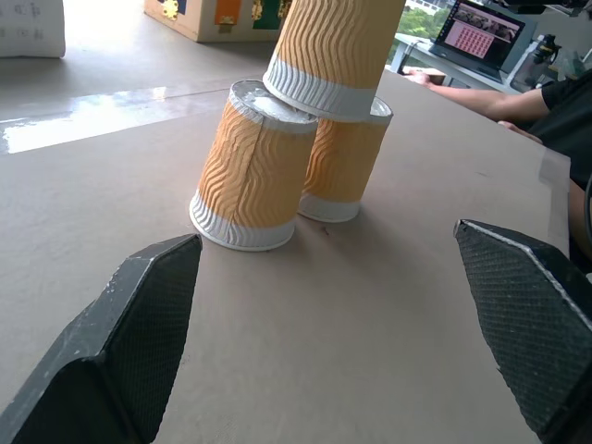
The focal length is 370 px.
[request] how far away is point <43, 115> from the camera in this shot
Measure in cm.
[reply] about 27.0 centimetres
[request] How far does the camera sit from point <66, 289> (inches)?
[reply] about 6.6 inches
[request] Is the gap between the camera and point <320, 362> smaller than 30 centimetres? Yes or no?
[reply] yes
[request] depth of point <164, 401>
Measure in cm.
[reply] about 7.5 centimetres
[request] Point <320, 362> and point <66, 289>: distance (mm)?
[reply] about 125 millimetres
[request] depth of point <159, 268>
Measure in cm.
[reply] about 7.4 centimetres
